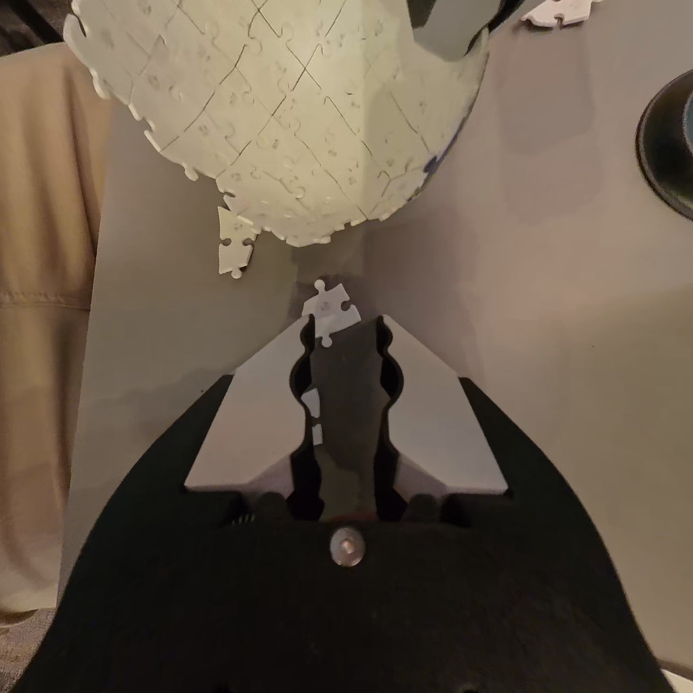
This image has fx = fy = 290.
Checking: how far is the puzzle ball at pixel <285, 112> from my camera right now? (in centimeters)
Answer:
roughly 15.9 cm
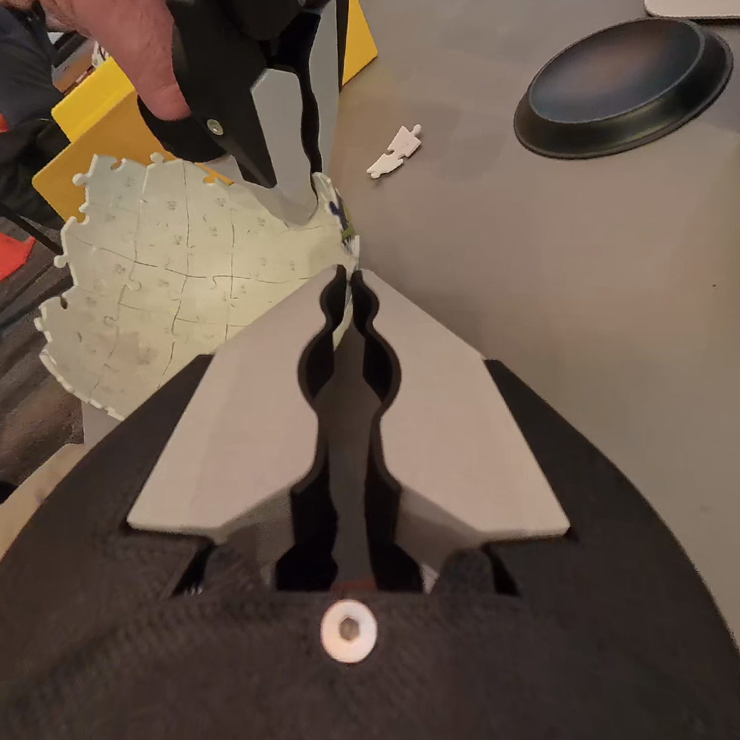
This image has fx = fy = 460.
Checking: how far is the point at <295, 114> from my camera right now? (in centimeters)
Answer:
roughly 15.9 cm
